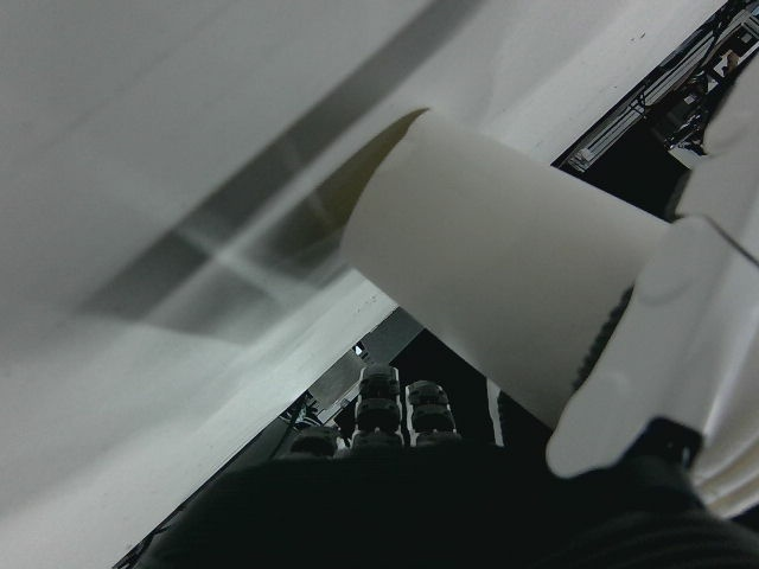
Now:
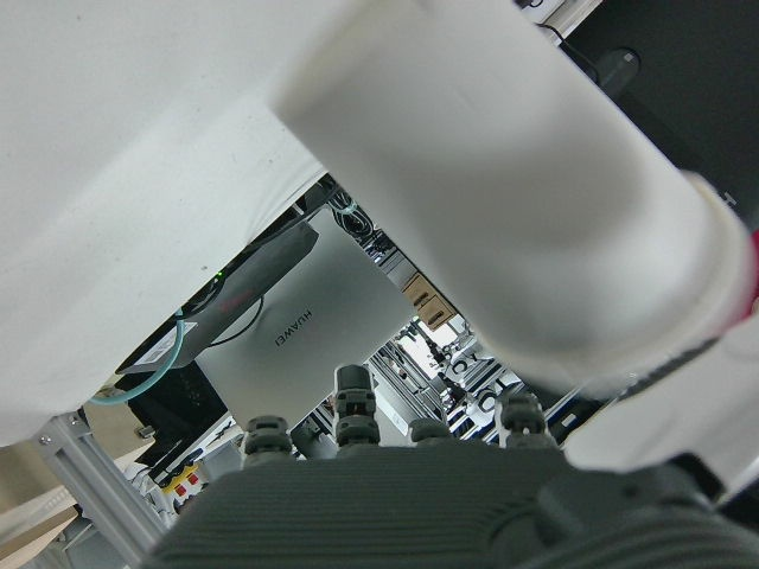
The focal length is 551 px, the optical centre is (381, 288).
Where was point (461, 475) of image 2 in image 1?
on the gripper
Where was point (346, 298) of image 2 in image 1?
hidden
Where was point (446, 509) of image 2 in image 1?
on the gripper
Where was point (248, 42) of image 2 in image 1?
[158, 448]
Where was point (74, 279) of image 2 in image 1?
out of view
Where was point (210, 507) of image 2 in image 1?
on the gripper
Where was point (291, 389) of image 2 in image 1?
out of view
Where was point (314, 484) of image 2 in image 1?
on the gripper
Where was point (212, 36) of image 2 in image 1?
[113, 474]
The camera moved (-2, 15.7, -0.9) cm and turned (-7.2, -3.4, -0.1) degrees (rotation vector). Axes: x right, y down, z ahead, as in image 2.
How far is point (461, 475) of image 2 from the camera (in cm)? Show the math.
Same point in image 1: it moves with the camera, so can't triangulate
Depth by eye: about 9.1 cm
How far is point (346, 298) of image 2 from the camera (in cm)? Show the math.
Same point in image 1: hidden, so can't triangulate
Depth by eye: about 80.4 cm
